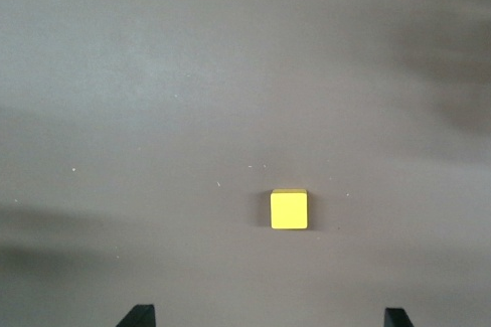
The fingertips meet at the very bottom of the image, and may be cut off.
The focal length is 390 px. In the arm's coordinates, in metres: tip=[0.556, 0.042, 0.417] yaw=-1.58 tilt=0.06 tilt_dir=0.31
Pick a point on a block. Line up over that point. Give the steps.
Block: pixel (290, 209)
Where the gripper would land: (294, 202)
Gap right in the image: about -0.006 m
Gap up in the image: about -0.009 m
Image right, in the arm's axes = (cos(yaw), sin(yaw)) = (cos(-1.58), sin(-1.58)) = (-0.009, -1.000)
Image up, in the arm's axes = (-sin(yaw), cos(yaw)) = (1.000, -0.009)
Move = gap right * image right + gap up * image up = -0.006 * (-0.009, -1.000) + (-0.009) * (1.000, -0.009) = (-0.009, 0.006) m
New position = tip + move = (0.556, 0.042) + (-0.009, 0.006) = (0.547, 0.048) m
Distance to move = sqrt((-0.009)^2 + 0.006^2) = 0.011 m
Lined up before moving (within 0.02 m)? 0.011 < 0.02, so yes
